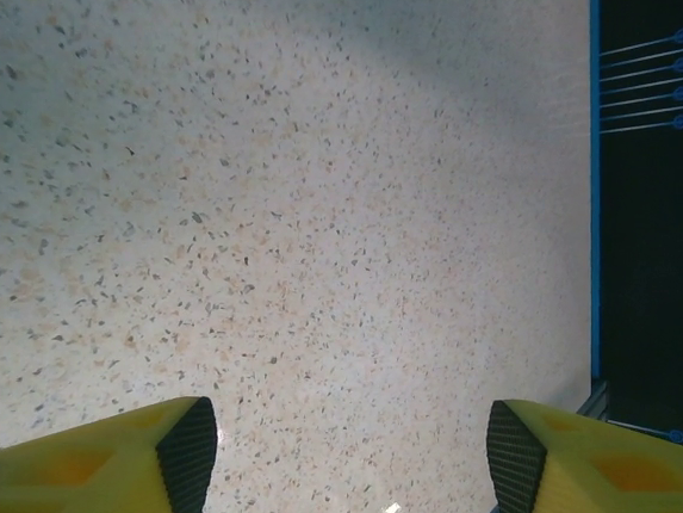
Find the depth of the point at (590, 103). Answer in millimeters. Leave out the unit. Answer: 639
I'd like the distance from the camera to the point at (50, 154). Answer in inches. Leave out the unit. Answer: 5.7
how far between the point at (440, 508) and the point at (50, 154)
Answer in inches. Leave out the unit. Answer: 12.8
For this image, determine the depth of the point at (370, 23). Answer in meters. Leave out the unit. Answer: 0.258
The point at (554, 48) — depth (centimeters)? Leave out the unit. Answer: 49.4
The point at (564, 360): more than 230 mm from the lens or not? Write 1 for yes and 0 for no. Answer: 1
